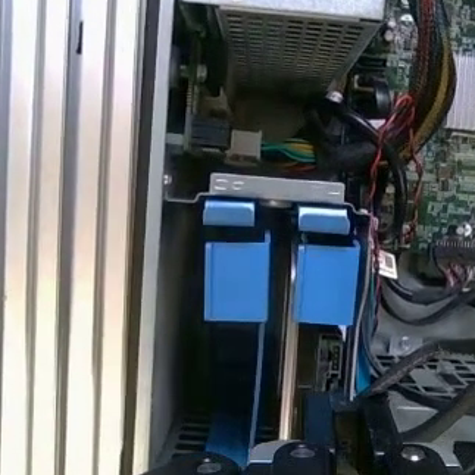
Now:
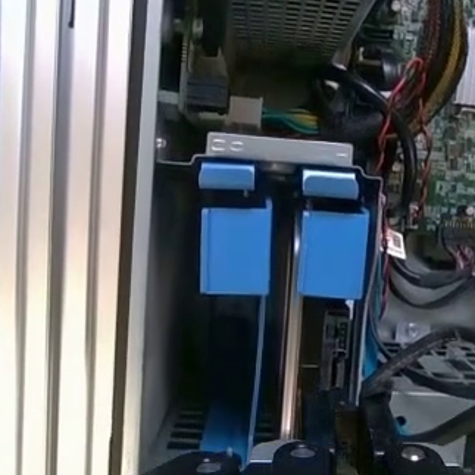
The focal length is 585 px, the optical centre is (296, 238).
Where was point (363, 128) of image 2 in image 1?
[358, 155]
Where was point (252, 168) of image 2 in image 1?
[252, 205]
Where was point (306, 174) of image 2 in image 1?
[302, 211]
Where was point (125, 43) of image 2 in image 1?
[130, 70]
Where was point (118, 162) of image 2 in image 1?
[123, 183]
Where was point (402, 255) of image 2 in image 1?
[394, 275]
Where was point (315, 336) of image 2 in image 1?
[310, 357]
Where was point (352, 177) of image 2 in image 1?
[343, 214]
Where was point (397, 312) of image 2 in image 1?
[390, 327]
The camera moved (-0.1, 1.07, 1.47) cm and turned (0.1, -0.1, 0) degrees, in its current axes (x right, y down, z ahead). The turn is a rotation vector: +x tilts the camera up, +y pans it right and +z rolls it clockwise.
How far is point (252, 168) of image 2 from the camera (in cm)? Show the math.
In image 1: (252, 205)
Lens distortion: small
Without the rotation = (252, 205) rotated by (-0.1, 0.1, 0) degrees = (253, 206)
Shift in y = 206 − 168 = 38 px
Pixels from centre = 206 − 238 = -32 px
Depth = (focal length × move down − pixels from centre × move ahead) ÷ shift = (585 × 1.07 − (-32) × 1.47) ÷ 38 = (625.95 − (-47.04)) ÷ 38 = 672.99 ÷ 38 = 17.7 cm
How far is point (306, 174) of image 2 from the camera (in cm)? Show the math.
In image 1: (302, 211)
Lens distortion: small
Without the rotation = (302, 211) rotated by (-0.1, 0.1, 0) degrees = (303, 212)
Shift in y = 212 − 174 = 38 px
Pixels from centre = 212 − 238 = -26 px
Depth = (focal length × move down − pixels from centre × move ahead) ÷ shift = (585 × 1.07 − (-26) × 1.47) ÷ 38 = (625.95 − (-38.22)) ÷ 38 = 664.17 ÷ 38 = 17.5 cm
